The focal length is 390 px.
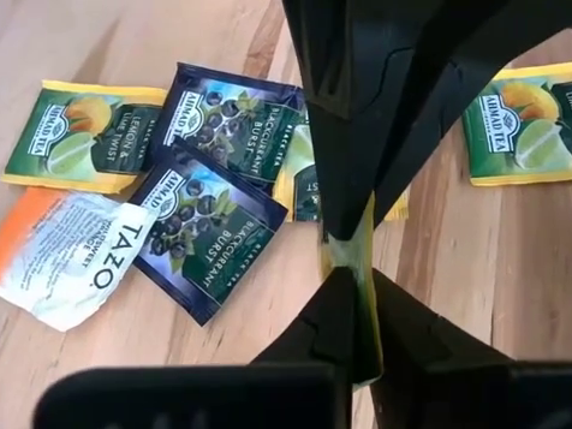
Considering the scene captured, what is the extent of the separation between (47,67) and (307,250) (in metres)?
0.197

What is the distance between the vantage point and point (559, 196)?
0.177 m

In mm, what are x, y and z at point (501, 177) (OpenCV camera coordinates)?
(106, -18, 183)

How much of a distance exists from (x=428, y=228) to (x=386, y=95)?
0.366 feet

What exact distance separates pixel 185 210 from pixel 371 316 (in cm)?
13.7

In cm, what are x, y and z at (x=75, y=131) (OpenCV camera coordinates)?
(-11.5, -4.5, 22.5)

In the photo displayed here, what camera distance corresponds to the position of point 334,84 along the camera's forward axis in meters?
0.089

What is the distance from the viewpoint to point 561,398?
0.111 ft

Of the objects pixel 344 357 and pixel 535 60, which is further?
pixel 535 60

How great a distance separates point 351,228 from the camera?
4.09 inches

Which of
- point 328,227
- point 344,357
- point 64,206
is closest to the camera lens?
point 344,357

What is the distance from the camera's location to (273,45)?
231 mm

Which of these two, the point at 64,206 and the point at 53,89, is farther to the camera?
the point at 53,89

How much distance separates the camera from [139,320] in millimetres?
191

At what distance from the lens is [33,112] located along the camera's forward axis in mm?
235

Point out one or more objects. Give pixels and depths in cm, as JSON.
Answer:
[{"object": "orange-white Tazo sachet", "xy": [69, 258], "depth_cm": 19.5}]

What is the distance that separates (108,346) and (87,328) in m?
0.015

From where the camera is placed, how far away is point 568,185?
0.178 metres
